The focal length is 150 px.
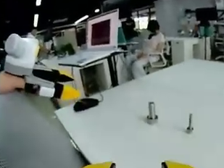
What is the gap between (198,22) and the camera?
12.855 feet

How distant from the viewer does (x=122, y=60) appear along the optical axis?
7.762 feet

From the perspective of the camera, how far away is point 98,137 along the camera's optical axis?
1.386 feet

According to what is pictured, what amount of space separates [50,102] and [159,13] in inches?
226.99

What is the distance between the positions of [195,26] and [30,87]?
507.4cm

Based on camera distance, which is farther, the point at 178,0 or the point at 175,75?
the point at 178,0

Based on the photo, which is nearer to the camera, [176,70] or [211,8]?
[176,70]

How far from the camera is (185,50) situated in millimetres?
3285

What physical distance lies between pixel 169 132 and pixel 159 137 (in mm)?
34

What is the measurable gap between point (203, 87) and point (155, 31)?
208.0 cm

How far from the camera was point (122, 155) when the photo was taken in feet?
1.117

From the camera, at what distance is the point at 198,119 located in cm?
40.7

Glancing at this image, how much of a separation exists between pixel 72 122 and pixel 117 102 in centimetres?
20.7

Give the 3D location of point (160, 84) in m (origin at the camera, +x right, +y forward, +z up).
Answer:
(0.249, 0.756, 0.000)

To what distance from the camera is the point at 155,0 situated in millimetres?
5817

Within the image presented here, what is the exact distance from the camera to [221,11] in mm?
4099

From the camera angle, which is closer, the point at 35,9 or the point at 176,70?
the point at 176,70

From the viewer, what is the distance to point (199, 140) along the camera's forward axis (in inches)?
12.71

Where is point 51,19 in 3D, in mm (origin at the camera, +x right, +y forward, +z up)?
(-2162, 4656, 2218)

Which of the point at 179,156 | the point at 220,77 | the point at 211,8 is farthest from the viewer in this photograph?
the point at 211,8

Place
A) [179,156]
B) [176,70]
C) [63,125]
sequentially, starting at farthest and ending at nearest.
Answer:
[176,70]
[63,125]
[179,156]

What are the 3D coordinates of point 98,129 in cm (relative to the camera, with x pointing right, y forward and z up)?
(-4.3, 46.3, -14.4)

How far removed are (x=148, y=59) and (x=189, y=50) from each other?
1709 mm
